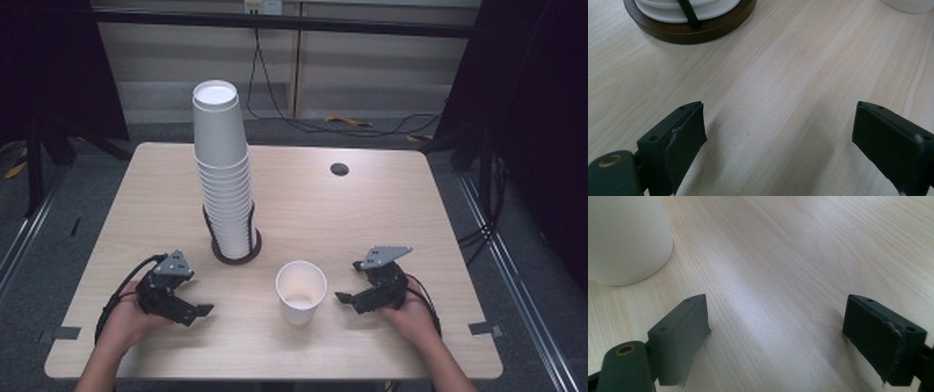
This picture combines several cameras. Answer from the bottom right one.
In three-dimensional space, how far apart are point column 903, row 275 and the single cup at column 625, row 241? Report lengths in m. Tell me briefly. Approximately 0.17 meters.
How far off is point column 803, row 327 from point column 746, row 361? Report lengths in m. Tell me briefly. ~0.04 meters
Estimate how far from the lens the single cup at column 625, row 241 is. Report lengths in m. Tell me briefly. The depth is 0.09 meters.
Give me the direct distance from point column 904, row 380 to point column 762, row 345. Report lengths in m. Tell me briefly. My estimate is 0.06 meters.
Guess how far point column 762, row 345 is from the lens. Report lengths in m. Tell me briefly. Maybe 0.10 meters.
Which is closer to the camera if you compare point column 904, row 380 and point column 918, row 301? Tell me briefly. Point column 904, row 380, I think.
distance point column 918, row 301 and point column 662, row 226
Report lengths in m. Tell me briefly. Estimated: 0.17 meters.
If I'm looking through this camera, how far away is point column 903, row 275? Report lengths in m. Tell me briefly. 0.12 meters from the camera.
